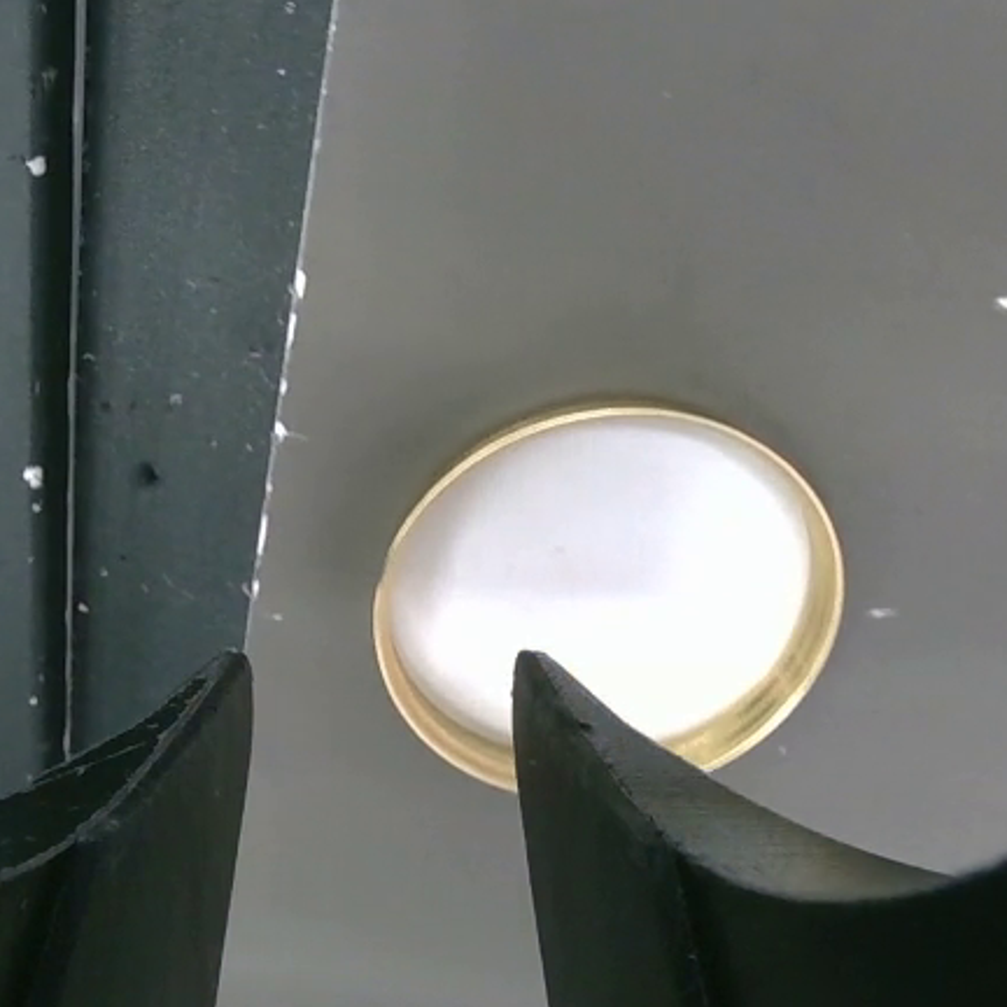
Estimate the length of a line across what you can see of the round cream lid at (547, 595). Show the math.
True size ~ 8.8 cm
Endpoints: (373, 612), (842, 568)
Size in pixels = sqrt((842 - 373)**2 + (612 - 568)**2) = 471 px
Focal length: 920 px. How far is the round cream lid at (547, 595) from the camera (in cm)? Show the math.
Distance from the camera = focal length * true size / size in pixels = 920 * 8.8 / 471 = 17.2 cm
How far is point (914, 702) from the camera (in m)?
0.190
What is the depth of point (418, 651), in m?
0.182
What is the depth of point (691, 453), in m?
0.159
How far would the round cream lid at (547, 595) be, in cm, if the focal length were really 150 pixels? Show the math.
Distance from the camera = focal length * true size / size in pixels = 150 * 8.8 / 471 = 2.8 cm
